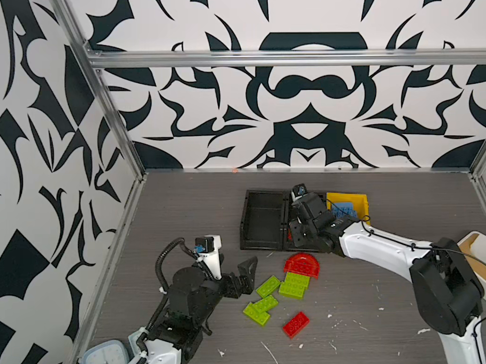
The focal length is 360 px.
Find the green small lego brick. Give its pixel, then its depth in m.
(270, 285), 0.961 m
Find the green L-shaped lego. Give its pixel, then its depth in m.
(259, 311), 0.892 m
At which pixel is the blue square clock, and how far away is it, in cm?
(100, 361), 80.9 cm
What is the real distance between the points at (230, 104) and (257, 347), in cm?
70.3
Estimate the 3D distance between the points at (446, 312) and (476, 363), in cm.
15.3
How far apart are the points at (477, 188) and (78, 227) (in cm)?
126.7
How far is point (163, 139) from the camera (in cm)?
118.7
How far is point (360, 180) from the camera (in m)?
1.274
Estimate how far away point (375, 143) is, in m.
1.211
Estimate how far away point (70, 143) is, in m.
0.906
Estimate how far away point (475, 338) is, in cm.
59.2
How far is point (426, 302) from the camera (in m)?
0.557
